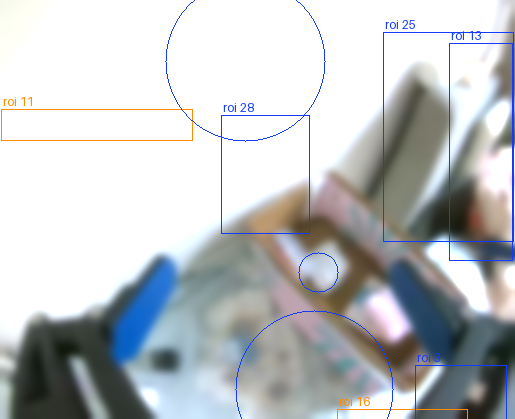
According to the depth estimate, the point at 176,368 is 33 cm from the camera.
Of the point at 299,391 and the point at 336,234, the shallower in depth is the point at 299,391.
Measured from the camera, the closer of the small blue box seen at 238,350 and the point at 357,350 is the point at 357,350.
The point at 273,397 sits 32 cm from the camera.
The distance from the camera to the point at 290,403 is 32 cm.
